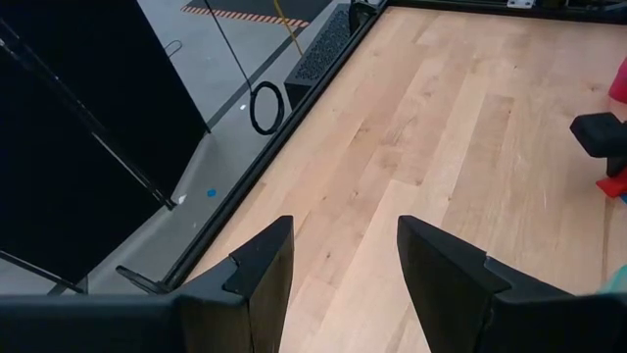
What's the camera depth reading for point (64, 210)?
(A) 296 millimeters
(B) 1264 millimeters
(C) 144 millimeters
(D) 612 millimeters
(B) 1264 millimeters

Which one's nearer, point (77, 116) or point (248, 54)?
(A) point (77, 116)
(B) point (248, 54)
(A) point (77, 116)

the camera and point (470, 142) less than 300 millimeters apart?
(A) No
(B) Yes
(A) No

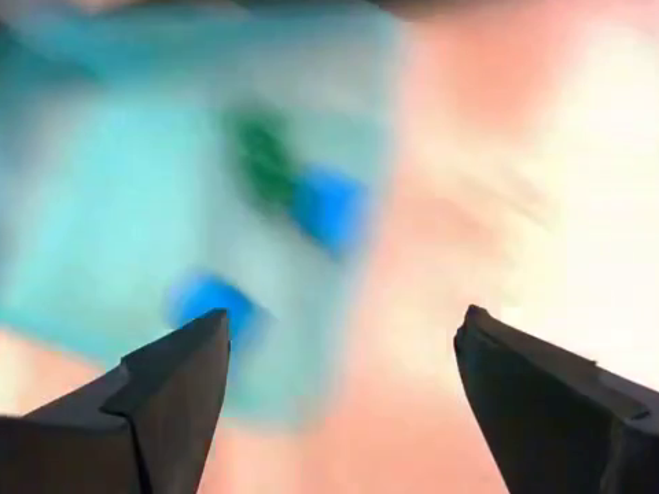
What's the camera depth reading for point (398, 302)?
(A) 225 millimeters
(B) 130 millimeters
(A) 225 millimeters

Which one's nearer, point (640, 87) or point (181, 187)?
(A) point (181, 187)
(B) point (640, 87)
(B) point (640, 87)

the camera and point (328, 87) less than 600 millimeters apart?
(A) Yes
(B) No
(A) Yes

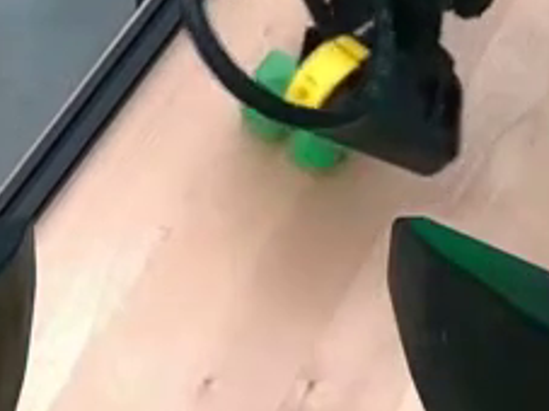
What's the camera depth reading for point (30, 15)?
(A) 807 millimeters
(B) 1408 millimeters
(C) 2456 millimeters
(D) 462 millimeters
(B) 1408 millimeters

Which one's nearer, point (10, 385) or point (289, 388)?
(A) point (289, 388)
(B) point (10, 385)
(B) point (10, 385)

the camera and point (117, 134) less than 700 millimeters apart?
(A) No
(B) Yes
(B) Yes

